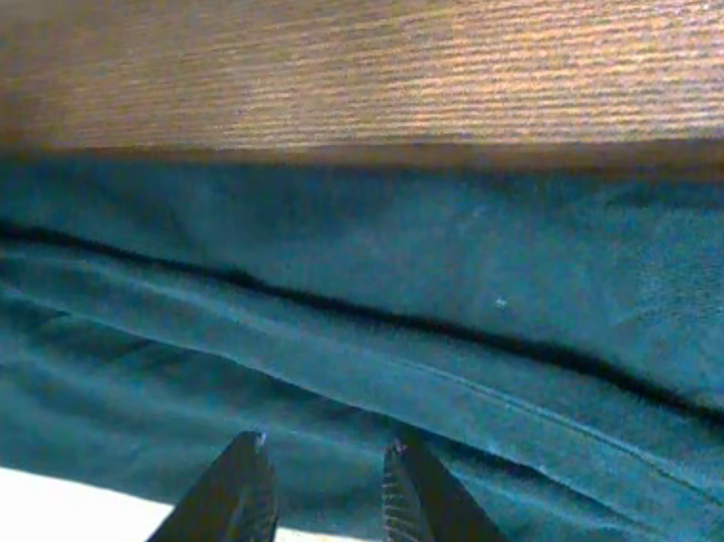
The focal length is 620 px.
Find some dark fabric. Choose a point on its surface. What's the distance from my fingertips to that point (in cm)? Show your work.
Where the fingertips would meet: at (323, 465), depth ≈ 9.5 cm
Dark fabric: at (638, 342), depth ≈ 16.6 cm
Forward = object depth − fingertip depth = 16.6 − 9.5 = 7.1 cm
Right of the fingertips ≈ 8.5 cm
Down from the fingertips ≈ -0.7 cm
Straight-line distance = √(forward² + right² + down²) = √(7.1² + 8.5² + (-0.7)²) = 11.1 cm
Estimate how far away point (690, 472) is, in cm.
15.8
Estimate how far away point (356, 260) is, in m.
0.20
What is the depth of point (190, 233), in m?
0.23
